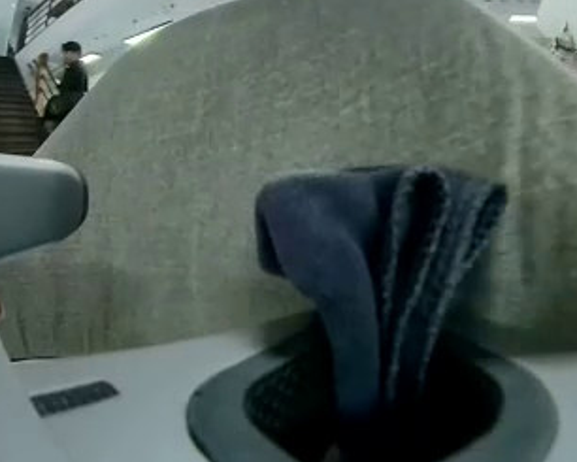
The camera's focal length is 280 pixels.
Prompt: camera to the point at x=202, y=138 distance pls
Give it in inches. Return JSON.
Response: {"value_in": 6.7}

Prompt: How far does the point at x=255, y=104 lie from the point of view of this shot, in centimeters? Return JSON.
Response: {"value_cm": 15.6}

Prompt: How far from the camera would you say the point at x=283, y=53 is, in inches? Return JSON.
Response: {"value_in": 5.8}

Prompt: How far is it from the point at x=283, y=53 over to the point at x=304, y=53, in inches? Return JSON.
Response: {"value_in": 0.5}

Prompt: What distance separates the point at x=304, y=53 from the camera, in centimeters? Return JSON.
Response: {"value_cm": 14.2}

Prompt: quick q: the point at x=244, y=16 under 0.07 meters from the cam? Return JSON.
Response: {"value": false}

